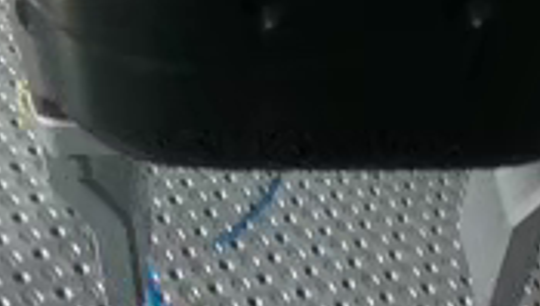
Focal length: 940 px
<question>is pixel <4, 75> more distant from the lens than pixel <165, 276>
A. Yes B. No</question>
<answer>A</answer>
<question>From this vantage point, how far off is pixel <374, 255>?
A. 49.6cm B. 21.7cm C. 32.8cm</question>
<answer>A</answer>
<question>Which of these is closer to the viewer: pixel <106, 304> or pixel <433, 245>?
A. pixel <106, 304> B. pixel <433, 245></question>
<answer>A</answer>
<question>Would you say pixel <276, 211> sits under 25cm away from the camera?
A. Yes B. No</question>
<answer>B</answer>
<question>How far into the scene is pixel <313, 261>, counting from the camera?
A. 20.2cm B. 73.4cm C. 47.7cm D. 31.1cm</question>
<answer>C</answer>
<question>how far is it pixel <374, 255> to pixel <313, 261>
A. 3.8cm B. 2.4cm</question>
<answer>A</answer>
